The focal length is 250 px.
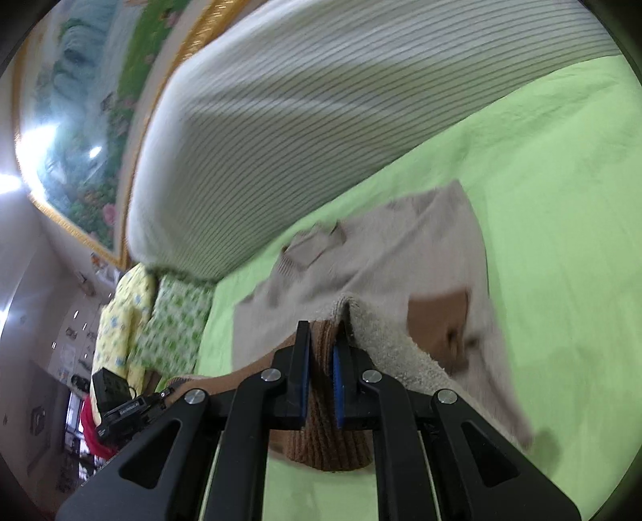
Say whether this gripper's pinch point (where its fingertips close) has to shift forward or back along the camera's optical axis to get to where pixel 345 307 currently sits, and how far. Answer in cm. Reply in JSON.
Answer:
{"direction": "back", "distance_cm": 2.3}

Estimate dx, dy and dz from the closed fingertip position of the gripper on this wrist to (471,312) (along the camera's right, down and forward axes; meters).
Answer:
(0.129, 0.004, 0.055)

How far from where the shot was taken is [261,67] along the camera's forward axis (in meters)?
0.238

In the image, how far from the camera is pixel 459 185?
0.251 meters

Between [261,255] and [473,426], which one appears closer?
[473,426]

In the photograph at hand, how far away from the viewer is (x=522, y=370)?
14.2cm

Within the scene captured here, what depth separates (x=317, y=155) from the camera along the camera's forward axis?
1.092ft

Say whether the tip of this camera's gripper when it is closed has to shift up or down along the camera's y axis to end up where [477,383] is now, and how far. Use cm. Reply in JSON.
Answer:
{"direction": "down", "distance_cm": 5.9}

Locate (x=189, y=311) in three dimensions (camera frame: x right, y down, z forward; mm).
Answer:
(-386, 136, 656)

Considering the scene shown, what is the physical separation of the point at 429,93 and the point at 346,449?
0.355 m

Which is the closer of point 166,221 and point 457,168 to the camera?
point 457,168

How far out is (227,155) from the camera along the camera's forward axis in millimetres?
340

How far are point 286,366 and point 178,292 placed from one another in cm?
70.4

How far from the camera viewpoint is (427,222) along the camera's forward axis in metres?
0.263

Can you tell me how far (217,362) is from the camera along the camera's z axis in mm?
539

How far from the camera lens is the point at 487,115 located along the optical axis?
227 mm

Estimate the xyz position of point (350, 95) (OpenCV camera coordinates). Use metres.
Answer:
(0.038, -0.213, 0.256)

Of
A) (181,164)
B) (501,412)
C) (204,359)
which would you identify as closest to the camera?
(501,412)

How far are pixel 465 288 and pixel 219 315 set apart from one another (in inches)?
22.19

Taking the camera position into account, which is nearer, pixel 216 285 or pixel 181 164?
pixel 181 164

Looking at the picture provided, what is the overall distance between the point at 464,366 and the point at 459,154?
0.251 metres

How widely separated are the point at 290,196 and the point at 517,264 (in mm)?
344

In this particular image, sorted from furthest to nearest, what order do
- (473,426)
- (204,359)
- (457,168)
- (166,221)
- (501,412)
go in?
1. (204,359)
2. (166,221)
3. (457,168)
4. (501,412)
5. (473,426)

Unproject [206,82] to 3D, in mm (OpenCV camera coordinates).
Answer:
(-164, -264, 256)

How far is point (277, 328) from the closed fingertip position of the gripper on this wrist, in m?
0.255

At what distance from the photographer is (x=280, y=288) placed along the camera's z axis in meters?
0.412

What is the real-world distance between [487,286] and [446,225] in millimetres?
84
